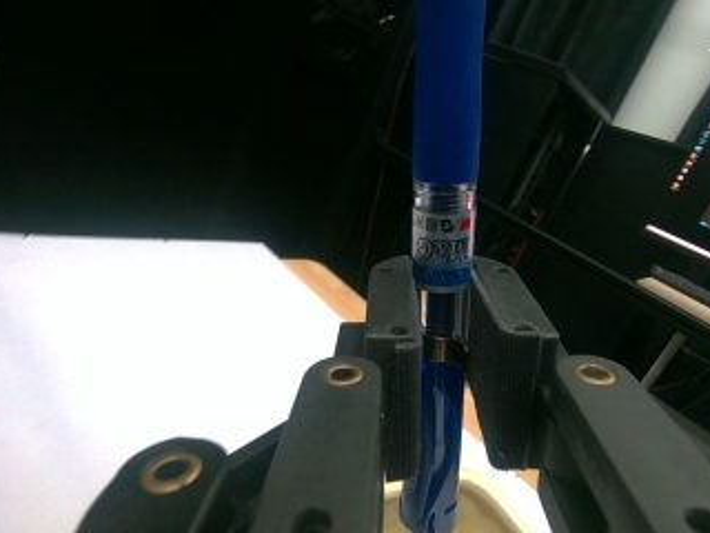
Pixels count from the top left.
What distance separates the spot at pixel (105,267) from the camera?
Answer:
The depth is 43.9 cm.
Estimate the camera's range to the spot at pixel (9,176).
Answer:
It's 101.3 cm away.
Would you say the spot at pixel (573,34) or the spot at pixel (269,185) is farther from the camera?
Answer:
The spot at pixel (573,34).
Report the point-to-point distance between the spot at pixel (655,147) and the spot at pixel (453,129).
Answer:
Close to 192.6 cm.
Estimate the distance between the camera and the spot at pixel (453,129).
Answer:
That's 7.2 cm.
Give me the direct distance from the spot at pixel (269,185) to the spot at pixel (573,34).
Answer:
About 151.6 cm apart.
